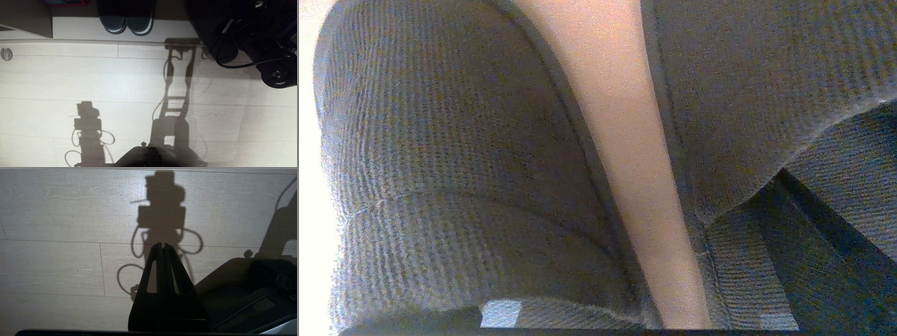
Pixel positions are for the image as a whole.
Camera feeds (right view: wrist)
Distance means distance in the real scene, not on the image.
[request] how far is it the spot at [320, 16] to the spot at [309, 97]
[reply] About 0.033 meters.
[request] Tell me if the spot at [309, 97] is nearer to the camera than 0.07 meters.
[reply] No.
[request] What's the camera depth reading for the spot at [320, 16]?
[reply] About 0.119 meters.
